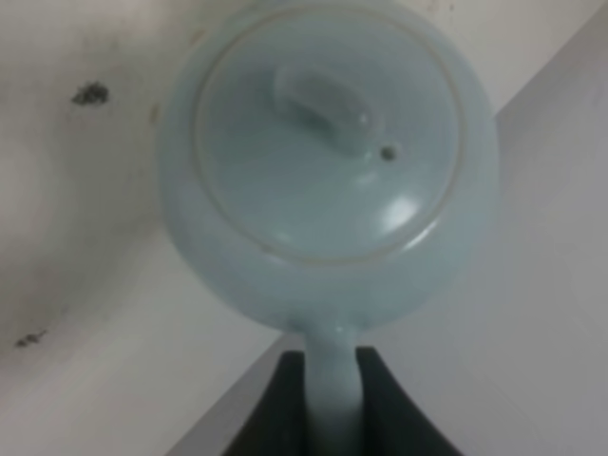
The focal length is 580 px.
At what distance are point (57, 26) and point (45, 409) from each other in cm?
18.5

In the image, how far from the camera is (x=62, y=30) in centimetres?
17.4

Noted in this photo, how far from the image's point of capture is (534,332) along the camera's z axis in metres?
0.41

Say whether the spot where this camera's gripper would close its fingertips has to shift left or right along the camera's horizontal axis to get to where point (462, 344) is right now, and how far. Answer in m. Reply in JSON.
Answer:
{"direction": "right", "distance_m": 0.112}

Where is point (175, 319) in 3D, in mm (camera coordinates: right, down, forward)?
(-70, 48, 309)

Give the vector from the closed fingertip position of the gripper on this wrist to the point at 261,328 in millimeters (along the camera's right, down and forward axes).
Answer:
(-33, 37, 272)

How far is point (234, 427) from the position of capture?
435mm

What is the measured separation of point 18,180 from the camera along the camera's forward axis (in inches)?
7.57

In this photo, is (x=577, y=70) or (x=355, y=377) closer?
(x=355, y=377)

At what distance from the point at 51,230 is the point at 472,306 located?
12.39 inches

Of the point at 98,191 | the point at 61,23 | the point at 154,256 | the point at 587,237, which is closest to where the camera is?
the point at 61,23

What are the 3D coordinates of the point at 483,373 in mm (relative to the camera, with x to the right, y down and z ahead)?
(127, 104, 419)

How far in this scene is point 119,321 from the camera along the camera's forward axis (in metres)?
0.28

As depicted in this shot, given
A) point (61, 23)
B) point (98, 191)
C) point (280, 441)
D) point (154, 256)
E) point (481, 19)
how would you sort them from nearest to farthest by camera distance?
point (280, 441) → point (61, 23) → point (98, 191) → point (154, 256) → point (481, 19)

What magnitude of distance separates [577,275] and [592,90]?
14.2 cm

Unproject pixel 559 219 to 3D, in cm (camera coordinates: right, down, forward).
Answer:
(18.6, -0.7, 43.0)

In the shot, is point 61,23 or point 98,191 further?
point 98,191

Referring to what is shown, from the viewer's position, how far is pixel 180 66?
0.687 feet

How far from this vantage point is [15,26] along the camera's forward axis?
0.16 metres

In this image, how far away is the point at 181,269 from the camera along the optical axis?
0.941 feet

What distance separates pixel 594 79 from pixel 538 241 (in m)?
0.13

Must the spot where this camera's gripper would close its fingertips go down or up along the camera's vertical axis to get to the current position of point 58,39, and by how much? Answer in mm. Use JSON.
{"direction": "up", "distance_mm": 86}

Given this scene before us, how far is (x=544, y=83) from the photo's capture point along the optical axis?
1.480ft

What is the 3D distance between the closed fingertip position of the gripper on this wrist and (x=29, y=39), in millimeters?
127

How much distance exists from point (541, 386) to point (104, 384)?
0.29 meters

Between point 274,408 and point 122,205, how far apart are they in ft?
0.52

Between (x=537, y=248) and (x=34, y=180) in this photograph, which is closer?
(x=34, y=180)
